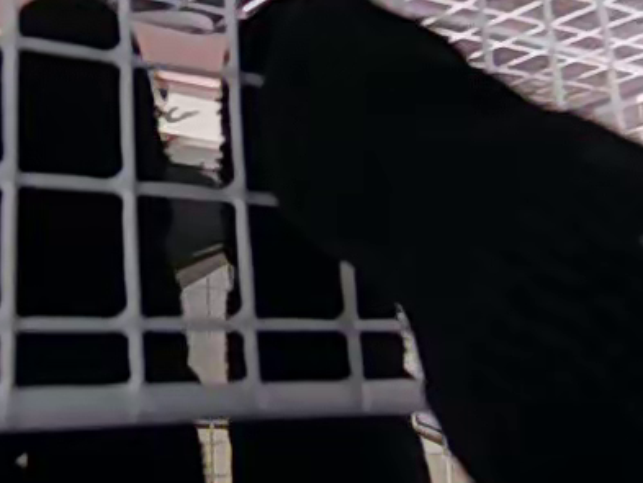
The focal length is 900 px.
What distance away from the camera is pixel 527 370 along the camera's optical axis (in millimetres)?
59

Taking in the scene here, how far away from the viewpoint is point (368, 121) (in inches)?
2.84

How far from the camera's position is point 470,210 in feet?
0.21

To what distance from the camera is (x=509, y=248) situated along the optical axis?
2.42 inches

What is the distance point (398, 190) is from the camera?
0.07 metres

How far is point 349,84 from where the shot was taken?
7.5cm

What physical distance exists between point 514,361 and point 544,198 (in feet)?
0.04

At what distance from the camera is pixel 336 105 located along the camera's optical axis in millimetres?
75

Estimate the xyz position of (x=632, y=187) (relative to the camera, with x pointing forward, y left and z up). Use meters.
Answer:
(0.062, -0.020, 0.004)

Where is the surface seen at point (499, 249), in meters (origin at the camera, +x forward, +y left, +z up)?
(0.062, -0.011, 0.000)

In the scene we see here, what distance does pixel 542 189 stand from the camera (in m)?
0.06

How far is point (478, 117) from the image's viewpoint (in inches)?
2.72

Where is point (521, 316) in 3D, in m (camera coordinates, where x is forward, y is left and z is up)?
(0.060, -0.012, -0.005)
